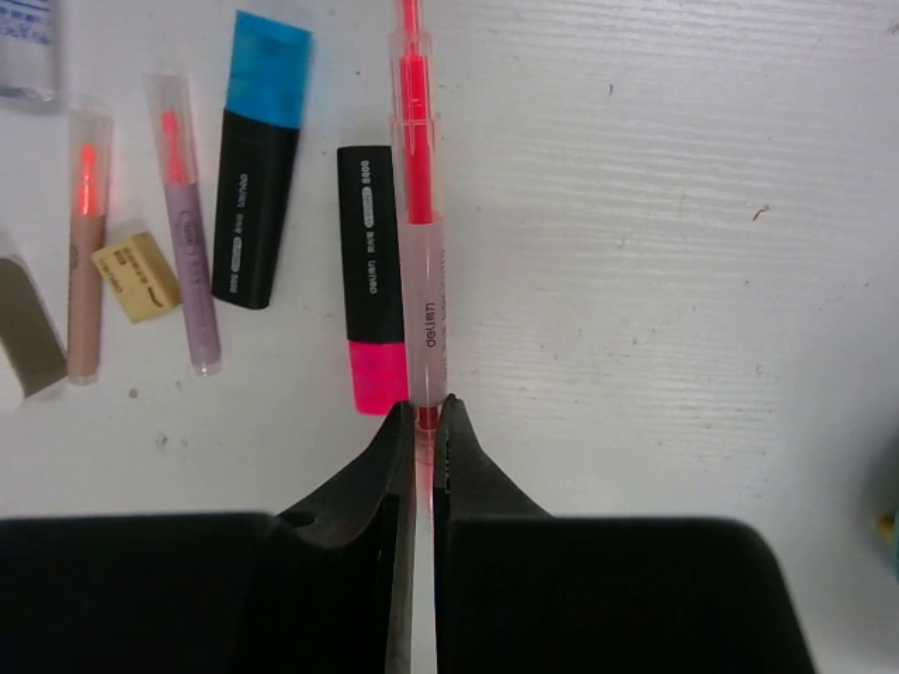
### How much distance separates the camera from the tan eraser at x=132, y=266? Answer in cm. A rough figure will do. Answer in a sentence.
Relative to the camera, the tan eraser at x=132, y=266 sits at a depth of 22 centimeters.

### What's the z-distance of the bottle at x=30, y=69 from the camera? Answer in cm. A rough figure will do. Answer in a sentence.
Seen from the camera, the bottle at x=30, y=69 lies at a depth of 20 centimeters.

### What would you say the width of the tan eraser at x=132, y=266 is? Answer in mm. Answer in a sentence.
The breadth of the tan eraser at x=132, y=266 is about 24 millimeters.

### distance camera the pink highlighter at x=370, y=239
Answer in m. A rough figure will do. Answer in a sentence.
Seen from the camera, the pink highlighter at x=370, y=239 lies at a depth of 0.20 meters.

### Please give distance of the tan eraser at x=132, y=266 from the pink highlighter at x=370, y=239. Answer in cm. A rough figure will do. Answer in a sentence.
Going straight from the tan eraser at x=132, y=266 to the pink highlighter at x=370, y=239 covers 10 centimeters.

